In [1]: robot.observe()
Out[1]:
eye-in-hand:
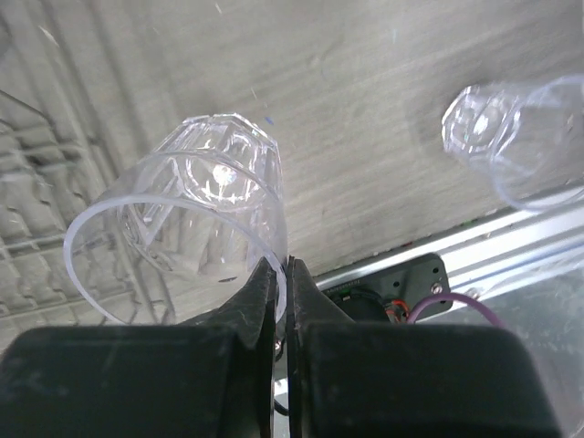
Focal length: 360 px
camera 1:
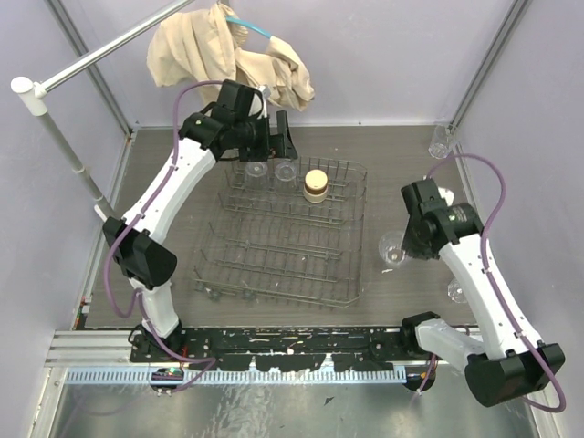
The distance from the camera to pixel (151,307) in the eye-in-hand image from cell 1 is 36 centimeters.
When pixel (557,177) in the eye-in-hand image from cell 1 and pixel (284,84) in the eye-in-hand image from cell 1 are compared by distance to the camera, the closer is pixel (284,84) in the eye-in-hand image from cell 1.
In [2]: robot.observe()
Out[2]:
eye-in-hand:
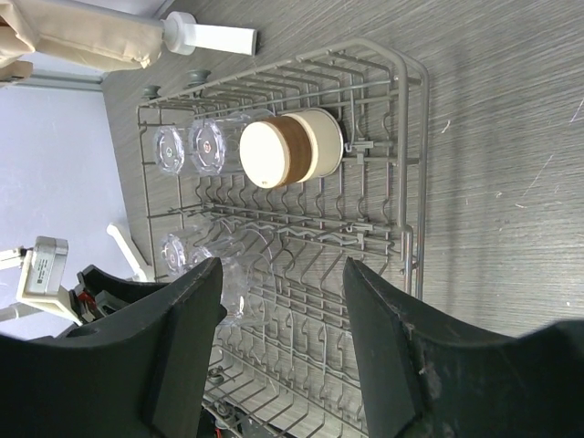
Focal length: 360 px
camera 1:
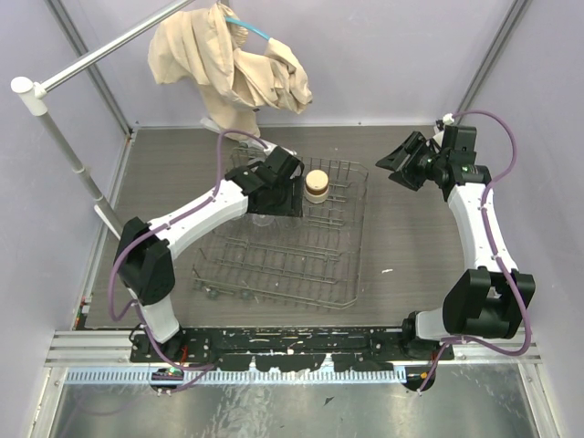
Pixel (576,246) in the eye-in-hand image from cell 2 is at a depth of 26 centimeters.
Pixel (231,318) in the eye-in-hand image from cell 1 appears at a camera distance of 8 centimeters.
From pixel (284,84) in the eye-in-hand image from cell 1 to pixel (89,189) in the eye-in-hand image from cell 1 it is 19 centimeters.
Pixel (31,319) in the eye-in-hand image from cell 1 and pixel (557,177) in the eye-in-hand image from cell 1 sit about 52 centimeters from each other.
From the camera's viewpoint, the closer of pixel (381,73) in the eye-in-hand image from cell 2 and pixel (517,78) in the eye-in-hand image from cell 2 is pixel (517,78) in the eye-in-hand image from cell 2.
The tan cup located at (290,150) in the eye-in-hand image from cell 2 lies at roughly 33 centimeters from the camera.
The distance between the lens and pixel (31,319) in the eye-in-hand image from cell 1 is 35 centimeters.
